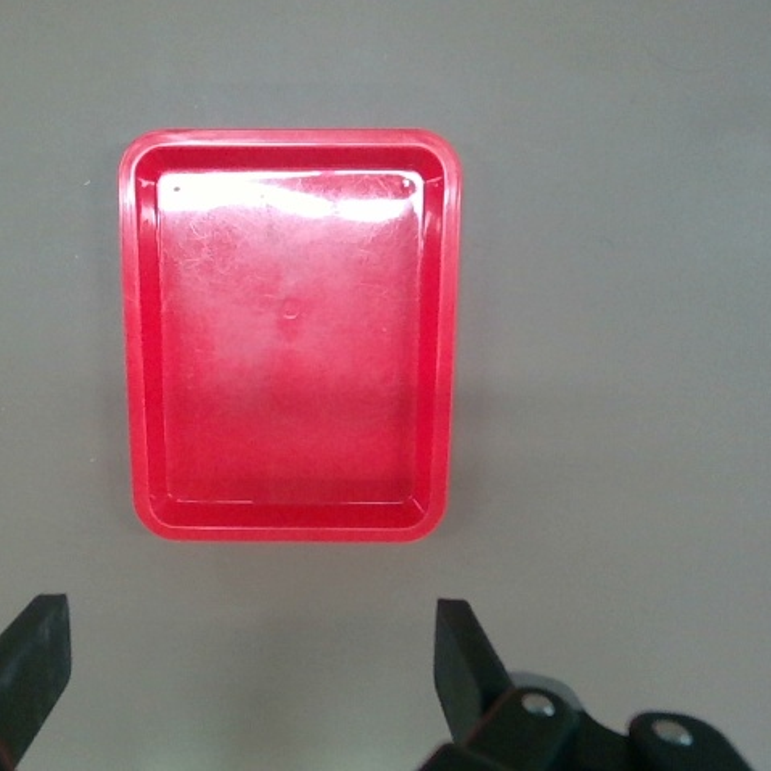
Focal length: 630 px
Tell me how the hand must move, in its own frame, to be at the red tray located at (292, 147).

Right: 0.8 cm, up: 20.6 cm, forward: 34.0 cm

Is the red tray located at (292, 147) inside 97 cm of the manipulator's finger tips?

Yes

